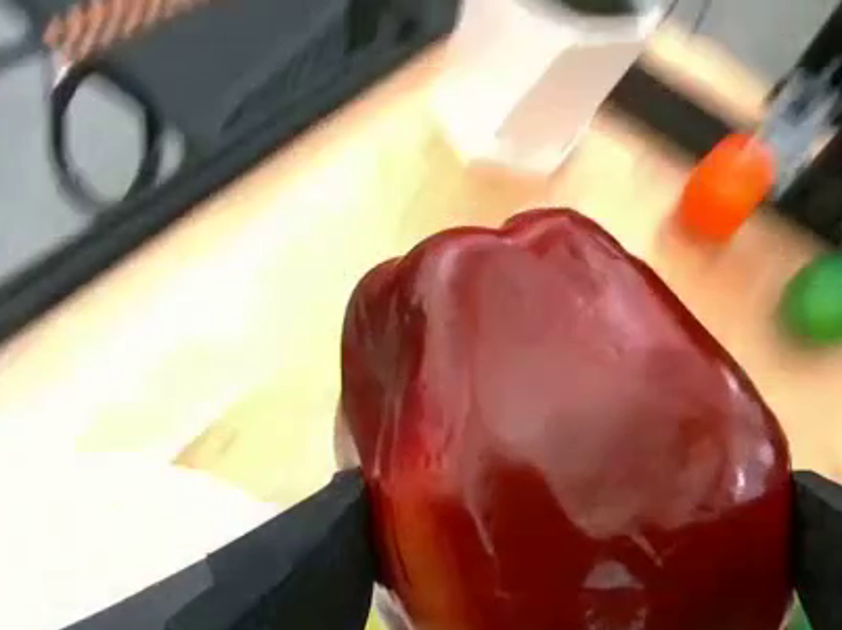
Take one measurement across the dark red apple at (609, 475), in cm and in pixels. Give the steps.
Real size: about 5.7 cm
Edge pixels: (375, 520), (783, 443)
Size in pixels = sqrt((783 - 375)^2 + (520 - 443)^2) = 415 px
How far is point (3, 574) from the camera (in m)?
0.311
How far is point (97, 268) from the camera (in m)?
0.395
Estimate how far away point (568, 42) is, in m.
0.427
